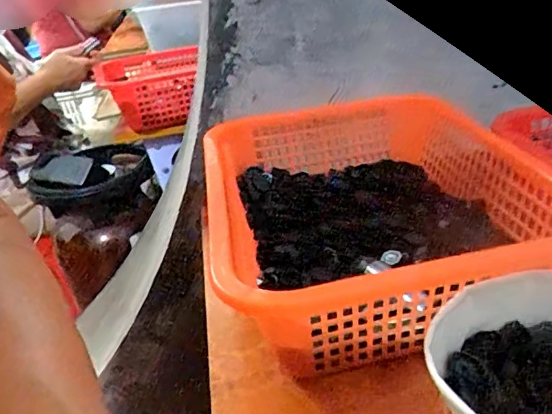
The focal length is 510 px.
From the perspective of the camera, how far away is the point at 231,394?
1.093 feet

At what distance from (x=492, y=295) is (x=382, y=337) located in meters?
0.07

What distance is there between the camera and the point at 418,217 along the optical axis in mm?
471

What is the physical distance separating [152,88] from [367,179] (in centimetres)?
43.8

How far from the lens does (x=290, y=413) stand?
0.32 metres

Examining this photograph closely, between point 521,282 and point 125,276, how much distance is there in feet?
2.71

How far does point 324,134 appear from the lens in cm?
54.8

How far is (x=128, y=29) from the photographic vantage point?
1979 mm

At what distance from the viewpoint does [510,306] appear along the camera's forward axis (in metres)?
0.29

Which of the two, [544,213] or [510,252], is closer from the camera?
[510,252]

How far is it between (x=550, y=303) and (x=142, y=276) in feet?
2.64

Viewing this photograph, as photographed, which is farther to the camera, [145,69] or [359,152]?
[145,69]

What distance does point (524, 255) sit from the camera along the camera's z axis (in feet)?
0.92

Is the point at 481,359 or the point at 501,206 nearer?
the point at 481,359

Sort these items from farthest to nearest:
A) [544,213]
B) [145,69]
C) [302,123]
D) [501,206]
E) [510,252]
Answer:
[145,69] > [302,123] > [501,206] > [544,213] > [510,252]

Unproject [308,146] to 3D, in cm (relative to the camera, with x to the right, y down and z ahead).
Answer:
(3.6, -6.6, 55.9)

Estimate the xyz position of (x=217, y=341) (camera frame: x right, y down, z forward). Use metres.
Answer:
(-0.043, 0.101, 0.387)

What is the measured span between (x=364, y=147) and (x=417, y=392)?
0.31 meters

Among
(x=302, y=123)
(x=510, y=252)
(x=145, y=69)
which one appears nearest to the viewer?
(x=510, y=252)

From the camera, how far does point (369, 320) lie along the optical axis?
0.991 feet

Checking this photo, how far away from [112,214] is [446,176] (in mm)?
665

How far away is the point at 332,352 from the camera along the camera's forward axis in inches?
12.49

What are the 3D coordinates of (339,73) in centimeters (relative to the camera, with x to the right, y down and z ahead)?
(6.5, -13.6, 51.7)
